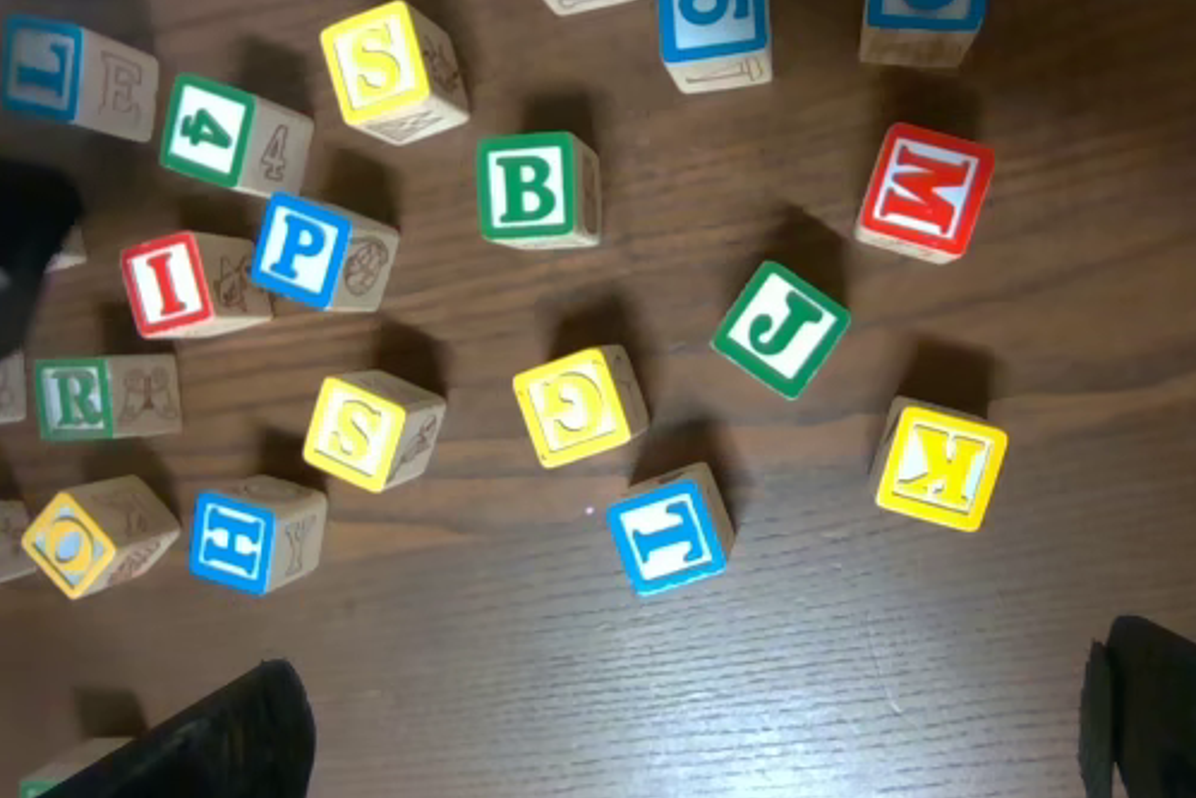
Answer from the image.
The physical width of the wooden block at <940, 454> comes out to 33 millimetres.
Looking through the camera, the wooden block at <940, 454> is about 219 millimetres away.
The wooden cube at <396, 80> lies at a distance from the wooden block at <940, 454> of about 195 millimetres.
The camera is separated from the wooden cube at <396, 80> by 233 millimetres.
